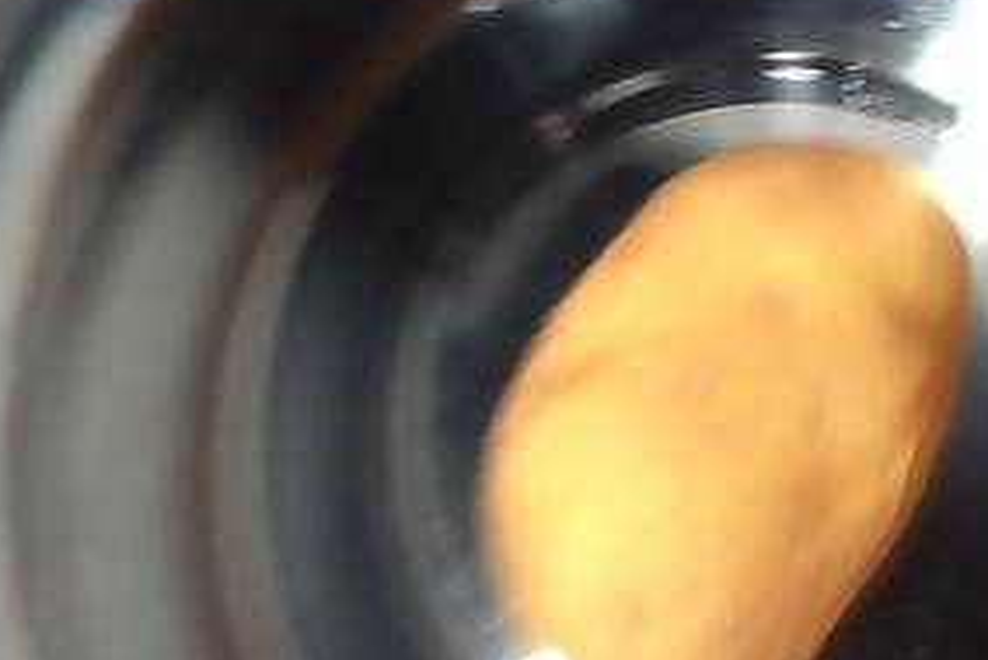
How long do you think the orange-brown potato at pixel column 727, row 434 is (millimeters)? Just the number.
88
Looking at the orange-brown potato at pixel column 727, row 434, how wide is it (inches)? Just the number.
2.3
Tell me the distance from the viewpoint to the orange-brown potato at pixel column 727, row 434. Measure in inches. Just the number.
8.5
